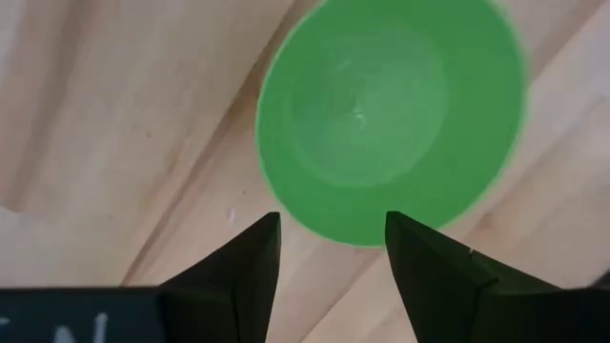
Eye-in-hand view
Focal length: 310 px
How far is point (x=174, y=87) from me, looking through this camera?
0.157 meters
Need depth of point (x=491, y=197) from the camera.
0.218 meters
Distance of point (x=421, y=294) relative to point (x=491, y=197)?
0.172 meters
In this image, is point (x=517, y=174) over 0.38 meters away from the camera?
No
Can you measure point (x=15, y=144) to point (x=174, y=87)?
0.086 meters
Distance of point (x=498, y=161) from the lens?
0.149 meters
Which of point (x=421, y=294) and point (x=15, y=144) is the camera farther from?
Point (x=15, y=144)
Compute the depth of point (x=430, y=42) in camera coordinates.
0.151 meters
